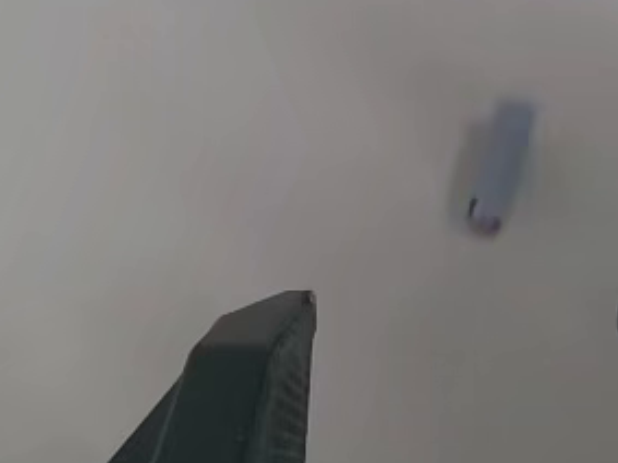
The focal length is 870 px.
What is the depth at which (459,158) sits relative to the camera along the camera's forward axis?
0.19m

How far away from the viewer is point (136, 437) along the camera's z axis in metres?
0.07

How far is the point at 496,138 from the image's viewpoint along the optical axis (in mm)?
189

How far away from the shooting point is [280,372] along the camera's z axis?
0.08 m

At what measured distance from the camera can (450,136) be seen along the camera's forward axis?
19.0 cm

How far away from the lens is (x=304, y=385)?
91mm
